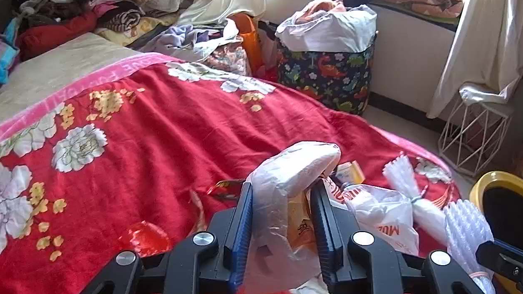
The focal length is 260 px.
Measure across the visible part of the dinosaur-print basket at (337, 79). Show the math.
Real size ≈ 49.6 cm
Edge pixels: (278, 76), (371, 73)
Apparent size = √((371 − 278)² + (76 − 73)²) = 93 px
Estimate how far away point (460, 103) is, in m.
1.140
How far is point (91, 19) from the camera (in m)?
1.089
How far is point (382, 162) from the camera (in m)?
0.363
